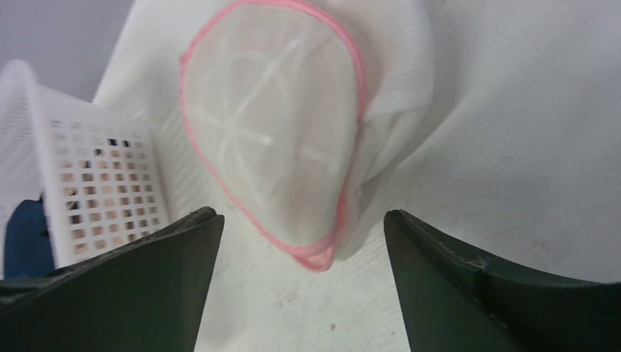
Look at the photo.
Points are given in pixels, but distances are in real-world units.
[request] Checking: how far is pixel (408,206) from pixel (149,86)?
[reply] Approximately 28.1 cm
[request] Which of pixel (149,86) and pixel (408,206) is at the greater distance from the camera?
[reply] Pixel (149,86)
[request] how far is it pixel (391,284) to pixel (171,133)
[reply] Approximately 23.9 cm
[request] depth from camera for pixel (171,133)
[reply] Approximately 30.4 cm
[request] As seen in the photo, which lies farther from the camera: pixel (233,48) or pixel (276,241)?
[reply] Pixel (276,241)
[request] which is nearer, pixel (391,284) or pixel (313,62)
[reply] Pixel (313,62)
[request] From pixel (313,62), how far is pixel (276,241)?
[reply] Approximately 12.5 cm
